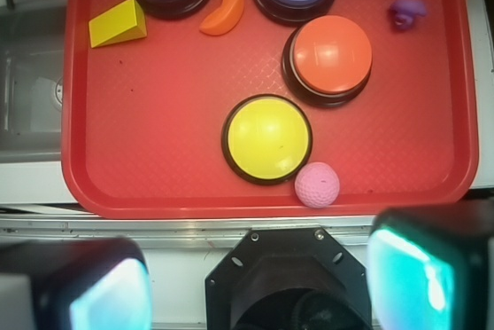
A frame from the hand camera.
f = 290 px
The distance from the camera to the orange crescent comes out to two hundred seventy-seven millimetres.
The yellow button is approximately eighty-three millimetres in width.
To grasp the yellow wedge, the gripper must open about thirty-four millimetres.
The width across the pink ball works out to forty-one millimetres.
